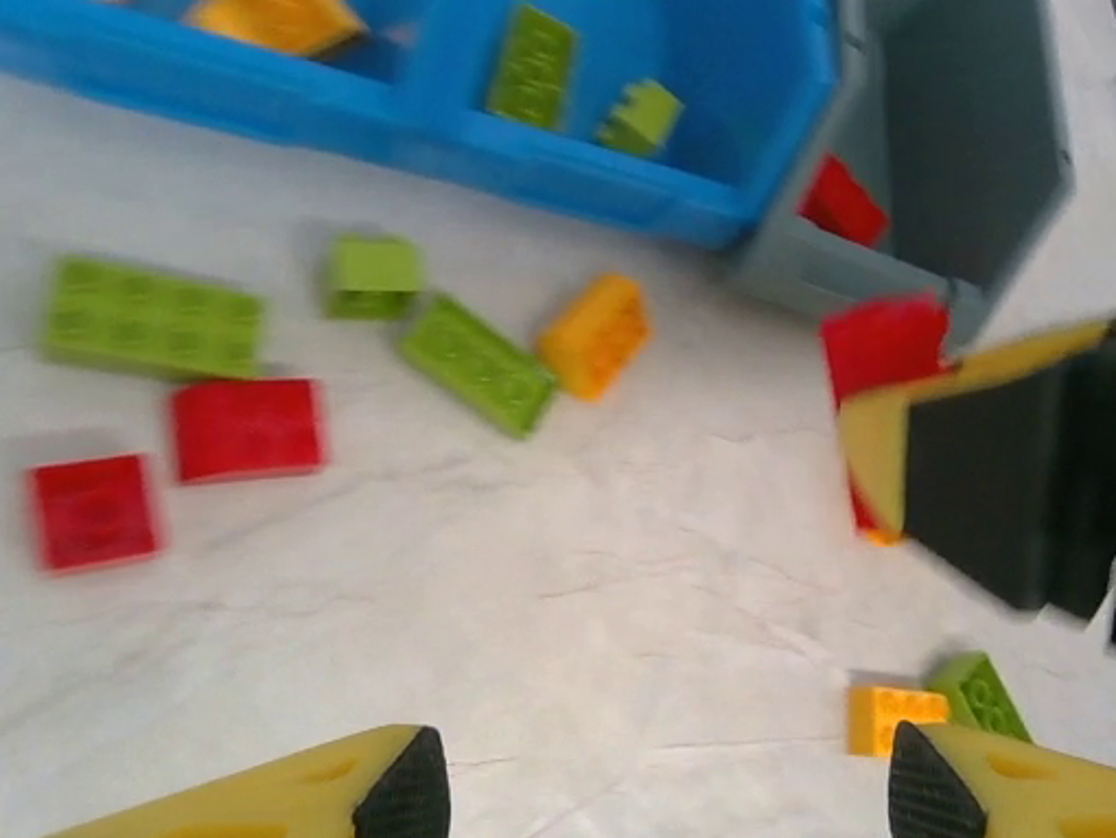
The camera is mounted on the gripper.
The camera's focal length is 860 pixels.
A curtain drawn sideways across the camera's view hides the lime green lego at [117, 316] sooner than the lime green brick at [530, 86]. Was it drawn from the right or left?
Answer:
left
Packing a shelf left to right in the order shown in the photo, does the lime green brick at [530, 86] go in after or before the small green brick at [983, 705]?
Answer:
before
In a depth map from this camera where larger values mean farther, would the small green brick at [983, 705] have a smaller value than the lime green lego at [117, 316]?
Answer:
no
Scanning this image right to left, as in Arabic, would you reach the small green brick at [983, 705] before or after the centre?
Answer:
before
To drag a selection box from the center of the small green brick at [983, 705] to the center of the lime green lego at [117, 316] in top-origin pixel coordinates, would the y displacement be negative or positive?
Answer:
negative
If you convert top-origin pixel y to y-up coordinates using y' = height - y, which has the larger y', the small green brick at [983, 705] or the lime green brick at [530, 86]?
Answer:
the lime green brick
